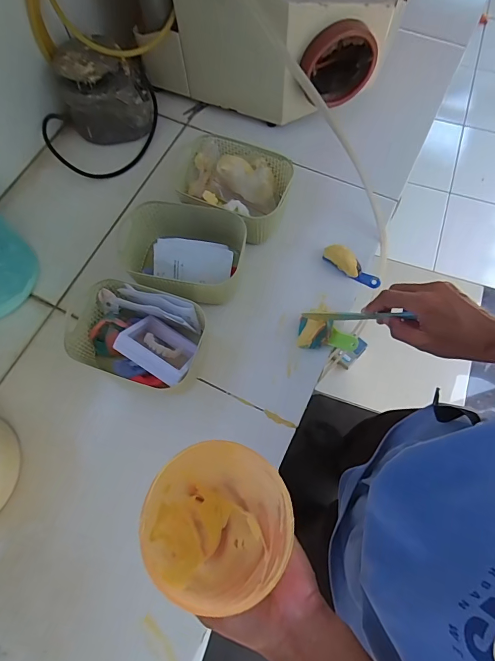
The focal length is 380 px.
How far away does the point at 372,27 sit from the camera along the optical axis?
54.8cm

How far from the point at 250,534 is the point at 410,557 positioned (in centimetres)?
13.1

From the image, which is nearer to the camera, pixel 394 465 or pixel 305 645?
pixel 305 645

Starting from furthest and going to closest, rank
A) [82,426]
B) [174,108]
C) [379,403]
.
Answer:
[379,403] → [174,108] → [82,426]

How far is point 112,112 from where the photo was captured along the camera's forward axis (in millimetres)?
621

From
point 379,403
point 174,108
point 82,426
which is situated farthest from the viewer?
point 379,403

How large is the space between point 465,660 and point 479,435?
14.6 cm

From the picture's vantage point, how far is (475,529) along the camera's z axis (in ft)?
0.830

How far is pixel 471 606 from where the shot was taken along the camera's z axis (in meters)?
0.216

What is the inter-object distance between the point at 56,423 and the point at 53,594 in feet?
0.651

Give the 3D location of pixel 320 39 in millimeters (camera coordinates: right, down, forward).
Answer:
(102, -408, 530)

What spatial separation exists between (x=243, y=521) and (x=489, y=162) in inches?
79.66

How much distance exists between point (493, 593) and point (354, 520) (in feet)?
0.758

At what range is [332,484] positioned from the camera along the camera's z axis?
1128mm

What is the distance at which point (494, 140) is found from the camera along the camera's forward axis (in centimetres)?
175.1

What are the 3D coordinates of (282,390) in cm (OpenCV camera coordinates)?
(4.8, 8.3, 52.2)

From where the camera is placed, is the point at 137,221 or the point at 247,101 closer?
the point at 137,221

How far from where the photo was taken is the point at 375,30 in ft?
1.810

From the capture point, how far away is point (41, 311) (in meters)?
0.572

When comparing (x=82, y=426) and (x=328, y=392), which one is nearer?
(x=82, y=426)

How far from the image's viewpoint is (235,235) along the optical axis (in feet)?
1.843

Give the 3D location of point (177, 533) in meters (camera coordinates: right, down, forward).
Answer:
(-0.062, 0.179, 0.334)

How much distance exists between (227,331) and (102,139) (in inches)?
16.81
